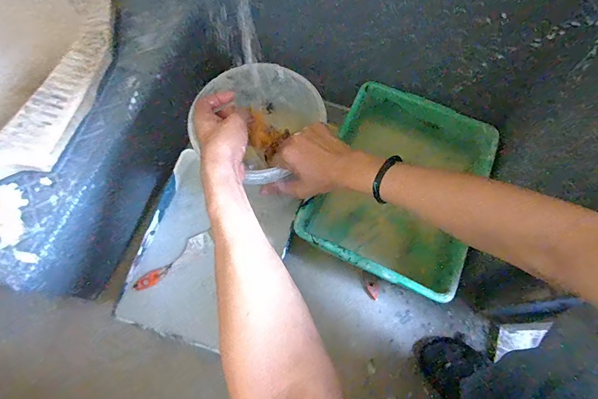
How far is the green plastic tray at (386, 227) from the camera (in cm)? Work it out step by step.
Endpoints: (438, 103), (368, 274)
Real size ≈ 38.7 cm
Size in the image = √((438 − 368)² + (274 − 103)²) = 185 px
Focal length ≈ 340 px
Distance = focal length × real size / size in the image = 340 × 38.7 / 185 = 71.1 cm
